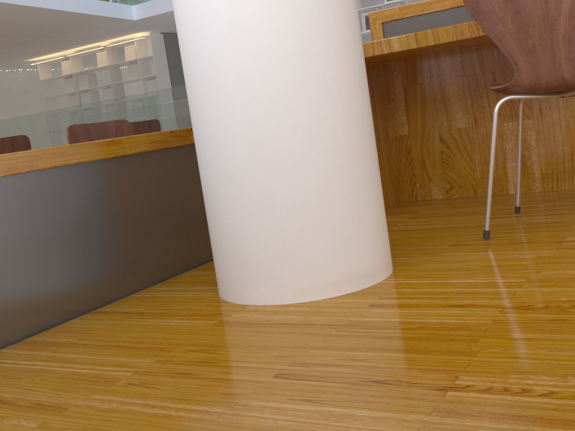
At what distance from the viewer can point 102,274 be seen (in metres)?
1.83

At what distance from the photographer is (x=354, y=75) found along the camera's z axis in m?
1.59

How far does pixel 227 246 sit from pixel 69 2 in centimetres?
911

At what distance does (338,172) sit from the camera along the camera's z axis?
156 centimetres

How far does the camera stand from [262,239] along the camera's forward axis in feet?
5.14

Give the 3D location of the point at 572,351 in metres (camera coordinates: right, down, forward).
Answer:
(0.42, 0.20, 1.07)

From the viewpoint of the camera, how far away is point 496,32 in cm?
182

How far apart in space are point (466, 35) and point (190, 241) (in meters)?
1.04

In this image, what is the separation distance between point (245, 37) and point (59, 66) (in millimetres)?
14851

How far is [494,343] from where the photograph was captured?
1.15m

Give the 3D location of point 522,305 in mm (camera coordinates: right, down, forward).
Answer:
(427, 164, 1318)

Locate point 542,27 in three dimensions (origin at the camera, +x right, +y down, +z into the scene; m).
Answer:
(0.63, -0.46, 1.76)

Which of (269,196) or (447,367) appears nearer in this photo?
(447,367)

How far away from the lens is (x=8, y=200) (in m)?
1.60

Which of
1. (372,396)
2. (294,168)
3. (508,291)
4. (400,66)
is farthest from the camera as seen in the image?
(400,66)

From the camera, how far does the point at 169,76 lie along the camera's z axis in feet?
41.1

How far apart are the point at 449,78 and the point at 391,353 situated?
1.73m

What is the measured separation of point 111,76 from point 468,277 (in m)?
12.1

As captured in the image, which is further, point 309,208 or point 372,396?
point 309,208

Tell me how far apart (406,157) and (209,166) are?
1.37 meters

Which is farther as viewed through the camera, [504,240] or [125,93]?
[125,93]

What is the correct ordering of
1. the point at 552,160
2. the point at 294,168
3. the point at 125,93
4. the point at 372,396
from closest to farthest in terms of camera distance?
the point at 372,396 → the point at 294,168 → the point at 552,160 → the point at 125,93

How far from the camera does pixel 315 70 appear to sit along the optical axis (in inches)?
59.8
